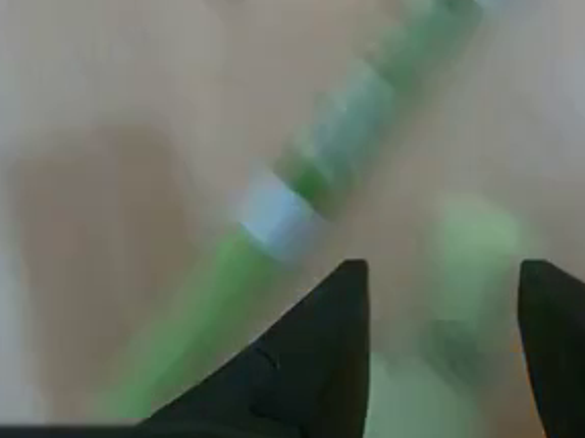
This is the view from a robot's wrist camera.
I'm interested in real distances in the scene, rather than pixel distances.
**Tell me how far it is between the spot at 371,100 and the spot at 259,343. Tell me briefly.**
Looks like 0.064 metres.

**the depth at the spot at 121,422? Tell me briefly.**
Its depth is about 0.137 metres.

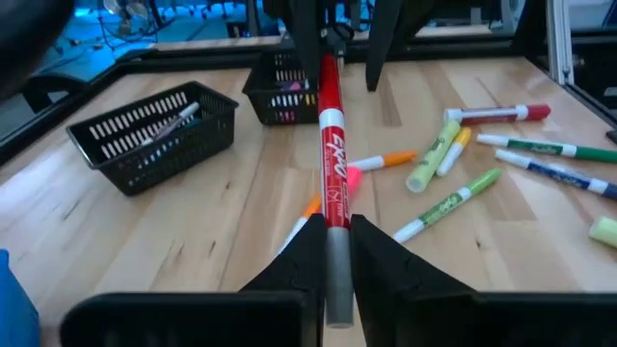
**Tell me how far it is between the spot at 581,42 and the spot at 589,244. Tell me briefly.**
Looks like 0.427 metres.

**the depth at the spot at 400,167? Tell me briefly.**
Its depth is about 0.322 metres.

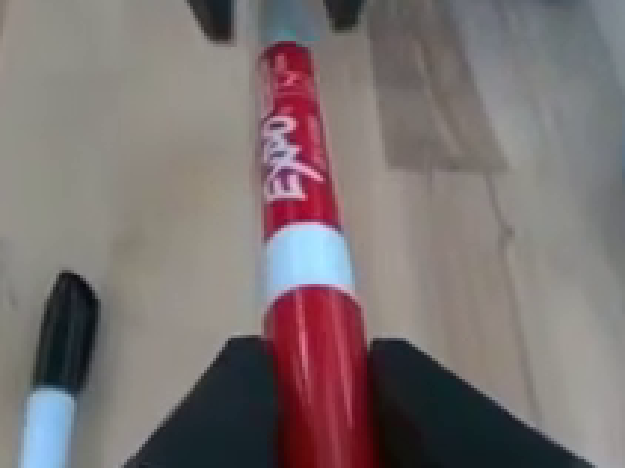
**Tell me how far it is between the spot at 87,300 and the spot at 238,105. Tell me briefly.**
Looks like 0.093 metres.

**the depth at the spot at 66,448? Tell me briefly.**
Its depth is about 0.241 metres.

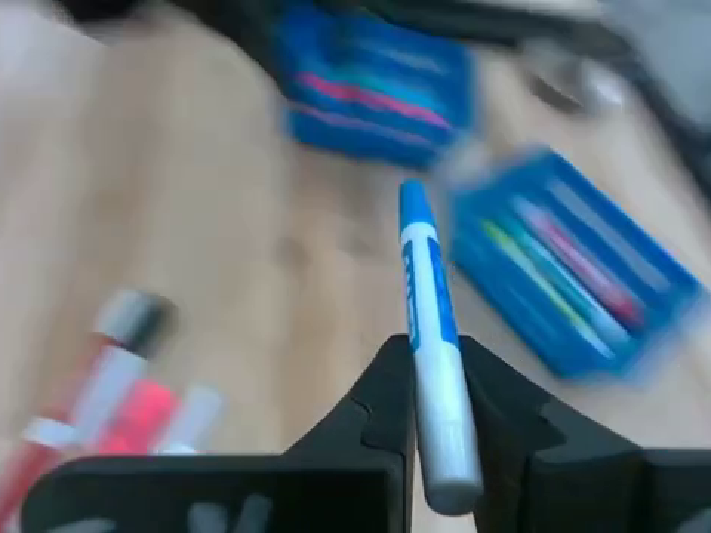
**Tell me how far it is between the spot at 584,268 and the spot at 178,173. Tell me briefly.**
Looks like 0.303 metres.

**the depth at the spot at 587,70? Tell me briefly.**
Its depth is about 0.484 metres.

